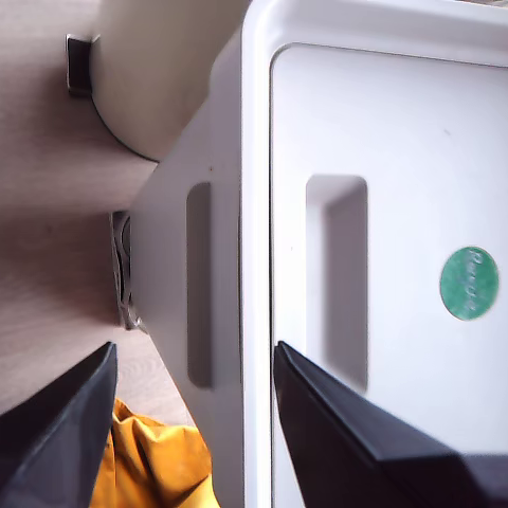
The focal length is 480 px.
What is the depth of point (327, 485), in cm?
9.5
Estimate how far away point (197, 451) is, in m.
0.831
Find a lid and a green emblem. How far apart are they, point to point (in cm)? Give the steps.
Lid: pixel (393, 191), depth ≈ 22.5 cm
Green emblem: pixel (469, 282), depth ≈ 23.8 cm
Offset in the image plane ≈ 6.1 cm
Depth offset = 23.8 - 22.5 = 1.3 cm
Total distance = √(offset in the image plane² + depth offset²) = √(6.1² + 1.3²) = 6.2 cm
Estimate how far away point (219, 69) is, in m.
0.208
